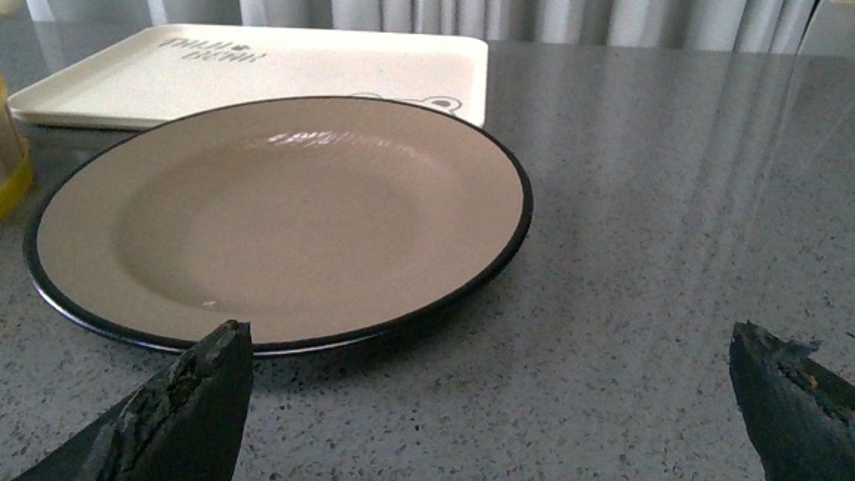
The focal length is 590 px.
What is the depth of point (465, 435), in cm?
21.6
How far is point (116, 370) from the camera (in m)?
0.24
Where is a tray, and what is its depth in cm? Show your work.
Location: (169, 73)
Endpoints: (44, 79), (485, 73)
Size in pixels = √((485 − 44)² + (79 − 73)²) = 441 px
True size ≈ 40.0 cm
Depth = focal length × true size / size in pixels = 590 × 40.0 / 441 = 53.5 cm
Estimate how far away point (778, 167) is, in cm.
42.0
